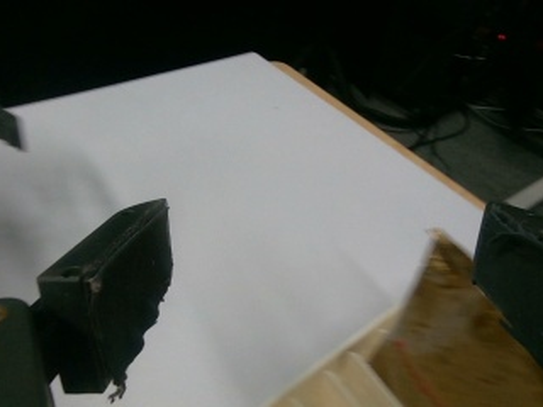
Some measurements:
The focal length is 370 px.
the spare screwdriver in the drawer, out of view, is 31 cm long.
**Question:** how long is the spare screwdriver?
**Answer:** 31 cm

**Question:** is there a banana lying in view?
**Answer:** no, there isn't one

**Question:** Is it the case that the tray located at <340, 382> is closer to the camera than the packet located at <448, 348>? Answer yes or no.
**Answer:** no

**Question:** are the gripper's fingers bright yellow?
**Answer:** no, they're dark, almost black

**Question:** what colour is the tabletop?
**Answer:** the tabletop is white.

